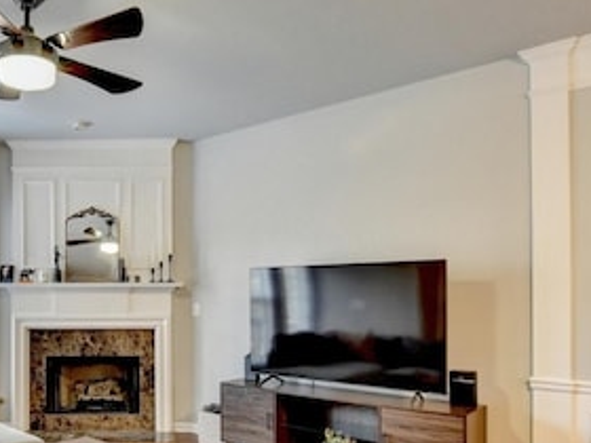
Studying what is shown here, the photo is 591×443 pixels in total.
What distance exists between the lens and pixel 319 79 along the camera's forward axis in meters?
3.98

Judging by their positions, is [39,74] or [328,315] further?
[328,315]

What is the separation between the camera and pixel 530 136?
3798 millimetres

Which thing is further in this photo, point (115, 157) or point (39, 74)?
point (115, 157)

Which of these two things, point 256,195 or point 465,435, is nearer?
point 465,435

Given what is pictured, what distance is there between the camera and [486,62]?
391 cm

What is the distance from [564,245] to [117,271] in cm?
332

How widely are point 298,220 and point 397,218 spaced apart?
81 centimetres

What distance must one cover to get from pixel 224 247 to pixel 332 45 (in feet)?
6.95

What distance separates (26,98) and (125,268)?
5.69 ft

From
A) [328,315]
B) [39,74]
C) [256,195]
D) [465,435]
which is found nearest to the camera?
[39,74]

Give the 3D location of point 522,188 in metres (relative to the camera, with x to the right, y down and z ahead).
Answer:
(1.30, -0.16, 3.81)

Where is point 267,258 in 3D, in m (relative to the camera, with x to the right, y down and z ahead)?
(-0.27, 0.32, 4.74)

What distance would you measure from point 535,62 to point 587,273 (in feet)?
4.09

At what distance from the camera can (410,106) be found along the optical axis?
420cm

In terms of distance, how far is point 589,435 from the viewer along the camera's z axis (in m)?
3.46

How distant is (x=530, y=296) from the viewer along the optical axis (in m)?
3.69

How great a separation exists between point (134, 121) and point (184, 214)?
102 centimetres

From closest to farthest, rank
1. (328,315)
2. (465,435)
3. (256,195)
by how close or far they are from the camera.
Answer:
(465,435) < (328,315) < (256,195)

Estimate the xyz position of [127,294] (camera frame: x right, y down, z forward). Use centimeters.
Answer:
(-150, 65, 483)

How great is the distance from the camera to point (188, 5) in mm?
2861

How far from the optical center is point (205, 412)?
453 centimetres

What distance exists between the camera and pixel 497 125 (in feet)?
12.8
